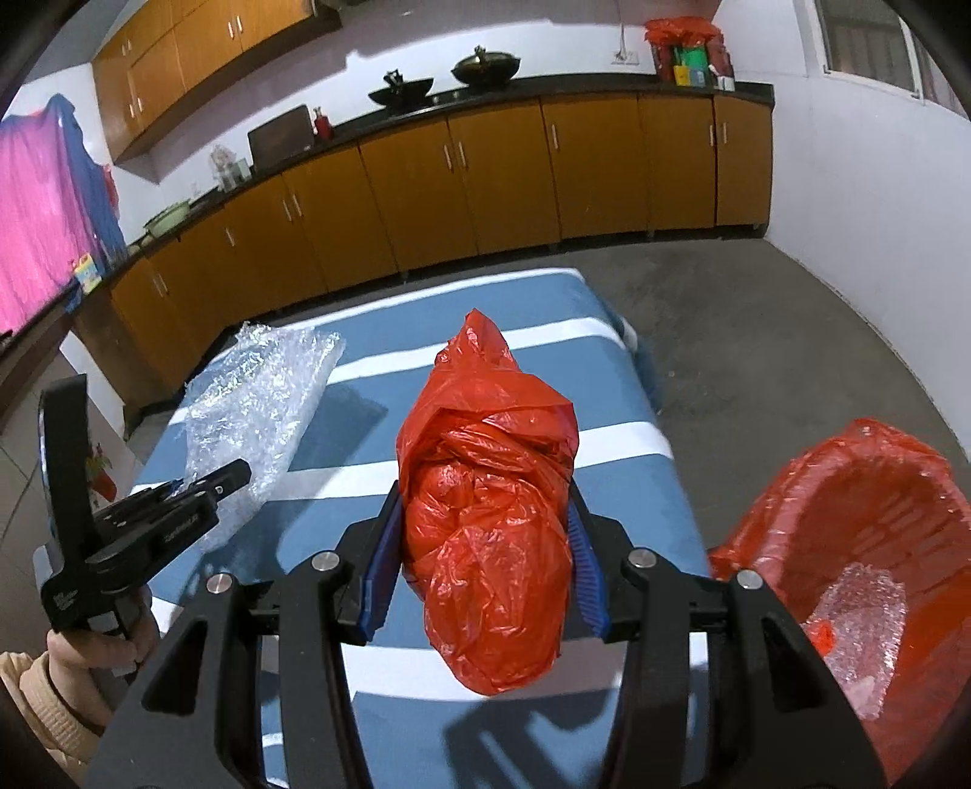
Question: width of the bunched glossy red plastic bag?
1: 5 centimetres
2: 8 centimetres
3: 3 centimetres
Answer: 1

